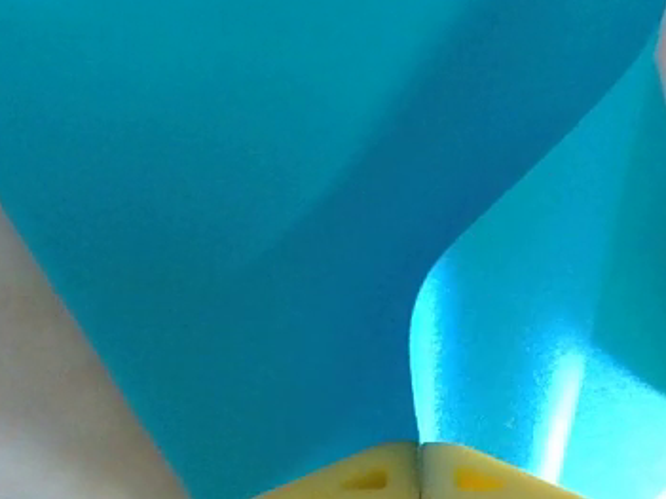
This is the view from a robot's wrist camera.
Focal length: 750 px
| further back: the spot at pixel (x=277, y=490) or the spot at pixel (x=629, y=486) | the spot at pixel (x=629, y=486) |
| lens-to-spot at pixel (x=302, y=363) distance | 4.2 inches |
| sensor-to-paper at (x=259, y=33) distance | 3.7 inches |
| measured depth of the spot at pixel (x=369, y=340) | 4.3 inches |
